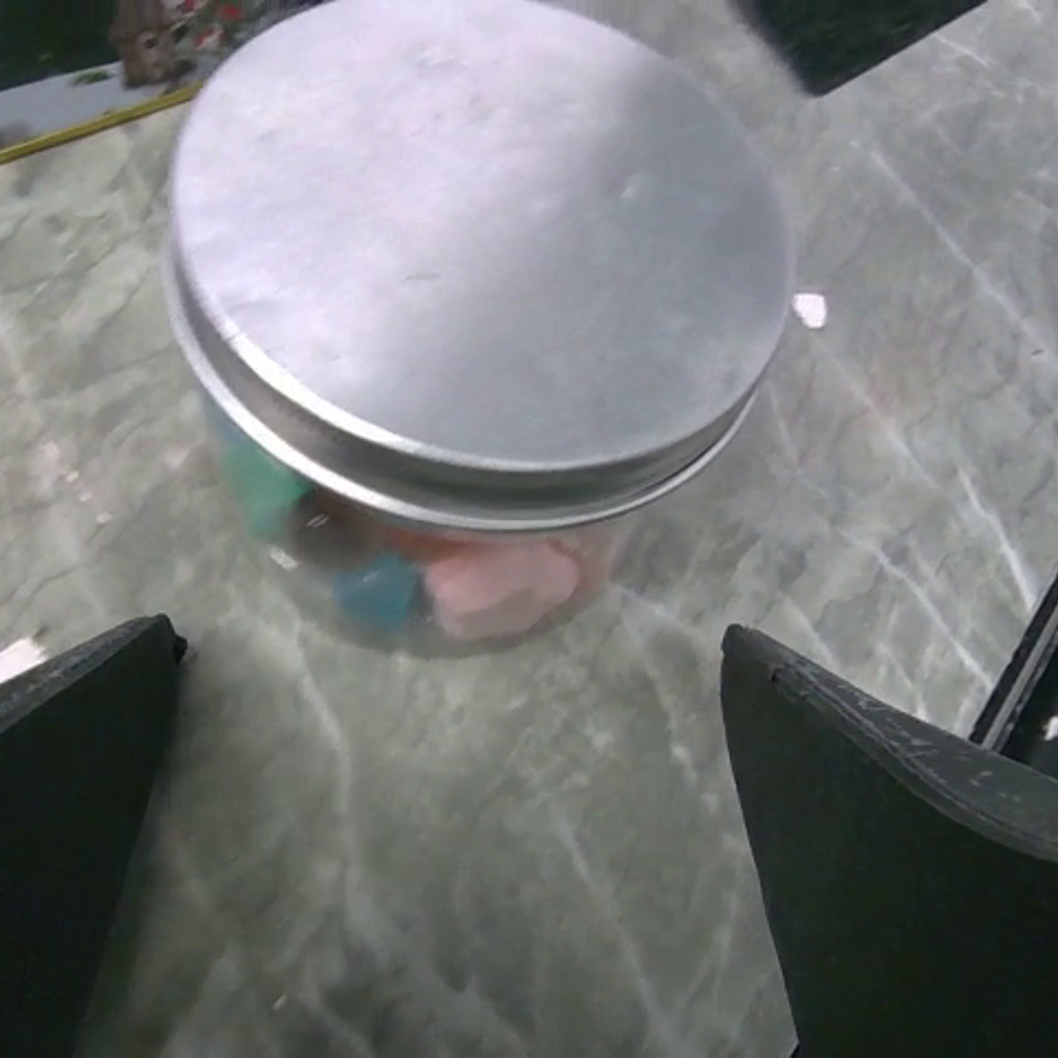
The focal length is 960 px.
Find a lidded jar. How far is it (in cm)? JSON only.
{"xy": [477, 243], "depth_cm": 11.8}
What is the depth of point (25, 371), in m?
0.175
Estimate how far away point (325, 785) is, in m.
0.150
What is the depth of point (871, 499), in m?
0.190
